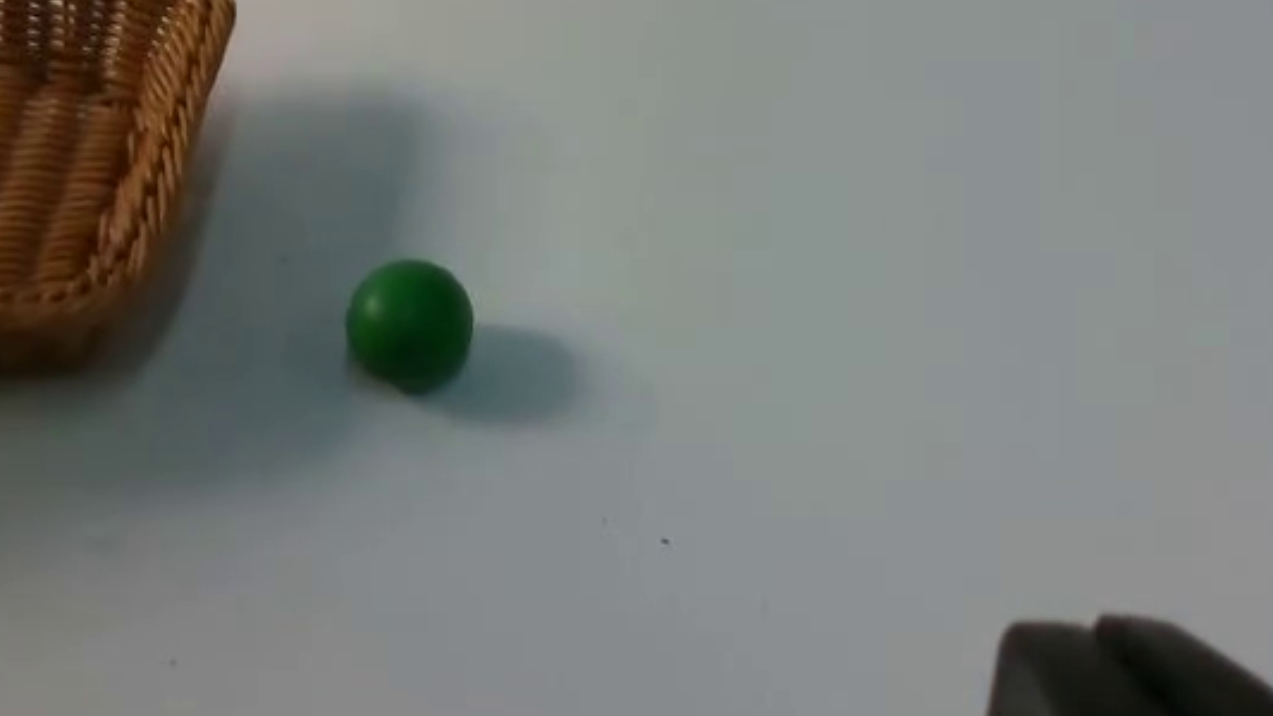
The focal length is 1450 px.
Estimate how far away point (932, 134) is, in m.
0.585
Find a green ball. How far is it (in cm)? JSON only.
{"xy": [411, 311], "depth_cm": 48.7}
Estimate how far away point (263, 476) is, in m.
0.491
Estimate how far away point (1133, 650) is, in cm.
11.2
